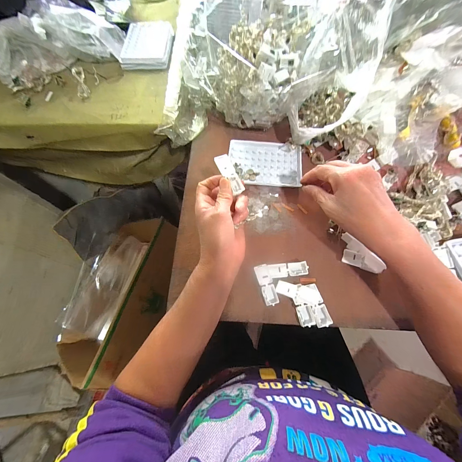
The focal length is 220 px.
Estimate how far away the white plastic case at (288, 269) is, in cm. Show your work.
Opposite edges: (269, 272), (308, 268)
Actual size ≈ 5.7 cm
Size in the image = √((308 - 269)² + (272 - 268)²) = 39 px
Distance = focal length · actual size / size in the image = 220 · 5.7 / 39 = 32.2 cm
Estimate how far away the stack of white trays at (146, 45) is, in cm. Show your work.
Opposite edges: (122, 46), (172, 46)
Actual size ≈ 10.6 cm
Size in the image = 172 - 122 = 50 px
Distance = focal length · actual size / size in the image = 220 · 10.6 / 50 = 46.6 cm
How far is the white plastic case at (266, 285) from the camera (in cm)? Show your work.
Opposite edges: (260, 265), (273, 305)
Actual size ≈ 6.0 cm
Size in the image = √((273 - 260)² + (305 - 265)²) = 42 px
Distance = focal length · actual size / size in the image = 220 · 6.0 / 42 = 31.4 cm
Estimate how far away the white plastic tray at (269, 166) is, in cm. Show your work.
Opposite edges: (228, 156), (301, 161)
Actual size ≈ 13.3 cm
Size in the image = √((301 - 228)² + (161 - 156)²) = 73 px
Distance = focal length · actual size / size in the image = 220 · 13.3 / 73 = 40.1 cm
